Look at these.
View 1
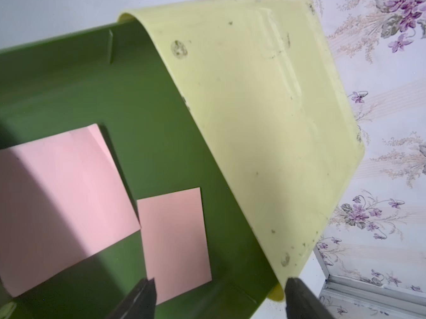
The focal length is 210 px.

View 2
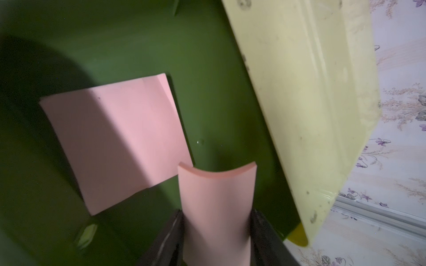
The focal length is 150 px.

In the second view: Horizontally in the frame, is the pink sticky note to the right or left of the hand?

left

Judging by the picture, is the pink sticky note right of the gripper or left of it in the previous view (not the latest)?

left

